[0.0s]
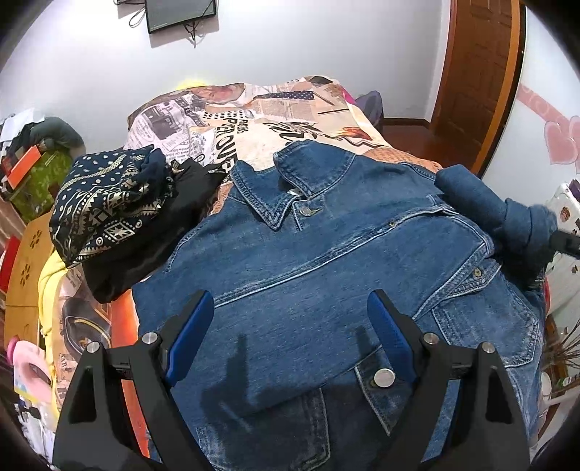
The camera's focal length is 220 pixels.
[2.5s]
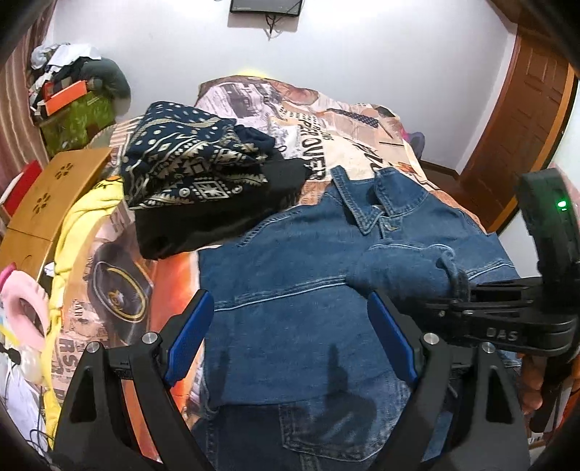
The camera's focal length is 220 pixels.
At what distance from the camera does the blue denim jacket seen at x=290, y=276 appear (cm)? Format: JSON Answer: {"result_cm": 23.9}
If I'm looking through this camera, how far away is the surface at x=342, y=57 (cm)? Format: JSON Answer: {"result_cm": 105.2}
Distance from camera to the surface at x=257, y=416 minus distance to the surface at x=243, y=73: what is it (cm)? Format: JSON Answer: {"result_cm": -95.3}
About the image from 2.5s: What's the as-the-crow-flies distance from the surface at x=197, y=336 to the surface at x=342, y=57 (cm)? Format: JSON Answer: {"result_cm": 155.6}
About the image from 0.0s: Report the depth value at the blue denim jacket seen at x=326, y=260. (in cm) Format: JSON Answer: {"result_cm": 20.9}
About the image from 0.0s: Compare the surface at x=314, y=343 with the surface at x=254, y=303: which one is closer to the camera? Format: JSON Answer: {"result": "surface at x=314, y=343"}
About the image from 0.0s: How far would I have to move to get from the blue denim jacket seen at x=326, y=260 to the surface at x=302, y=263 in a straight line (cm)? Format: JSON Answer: {"result_cm": 2.3}
